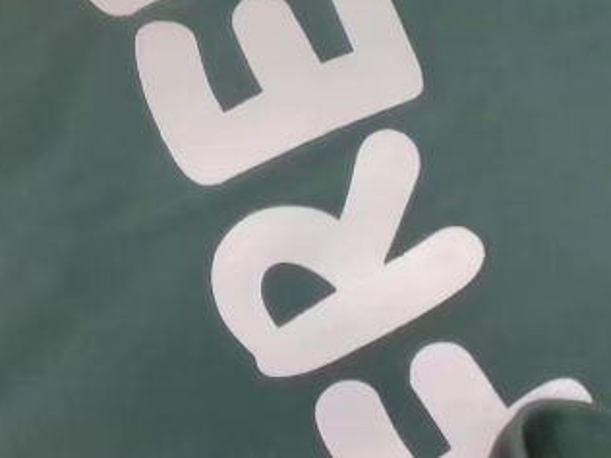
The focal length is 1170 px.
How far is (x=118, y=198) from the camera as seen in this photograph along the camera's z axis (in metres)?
0.223

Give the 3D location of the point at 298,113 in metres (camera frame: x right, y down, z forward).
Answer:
(-0.001, -0.023, 0.232)

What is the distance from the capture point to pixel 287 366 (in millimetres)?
219

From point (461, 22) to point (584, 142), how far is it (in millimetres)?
36

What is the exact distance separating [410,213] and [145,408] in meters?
0.063

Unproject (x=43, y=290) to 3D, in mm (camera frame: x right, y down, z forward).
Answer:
(-48, 11, 217)

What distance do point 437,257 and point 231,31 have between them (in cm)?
6.1

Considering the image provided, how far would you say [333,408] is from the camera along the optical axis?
21.8cm

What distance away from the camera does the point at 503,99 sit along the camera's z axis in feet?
0.781

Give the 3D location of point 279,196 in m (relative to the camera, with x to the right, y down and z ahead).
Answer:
(-0.005, -0.006, 0.227)

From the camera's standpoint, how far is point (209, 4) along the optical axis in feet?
0.775

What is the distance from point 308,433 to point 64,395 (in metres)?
0.045

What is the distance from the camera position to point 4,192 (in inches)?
8.71

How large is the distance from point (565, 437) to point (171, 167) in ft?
0.299

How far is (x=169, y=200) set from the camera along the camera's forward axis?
0.736ft

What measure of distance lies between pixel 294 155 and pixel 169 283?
1.38 inches

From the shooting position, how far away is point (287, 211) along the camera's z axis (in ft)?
0.743

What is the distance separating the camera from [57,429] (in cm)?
21.1
